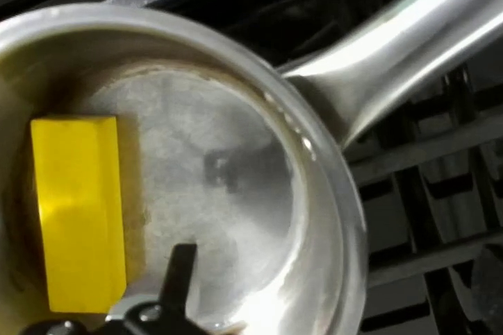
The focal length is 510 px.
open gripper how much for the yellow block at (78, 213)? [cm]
3.4 cm

